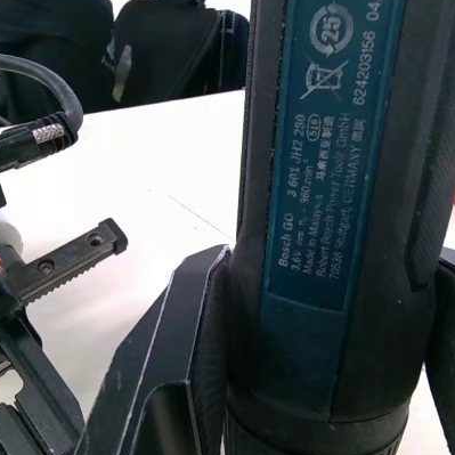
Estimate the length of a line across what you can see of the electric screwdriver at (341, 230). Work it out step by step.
Real size ≈ 3.2 cm
Endpoints: (238, 222), (443, 239)
Size in pixels = √((443 − 238)² + (239 − 222)²) = 206 px
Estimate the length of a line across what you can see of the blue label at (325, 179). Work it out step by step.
Real size ≈ 1.4 cm
Endpoints: (274, 171), (372, 187)
Size in pixels = √((372 − 274)² + (187 − 171)²) = 99 px
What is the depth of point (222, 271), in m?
0.080
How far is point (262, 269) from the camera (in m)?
0.070
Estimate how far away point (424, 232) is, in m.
0.065
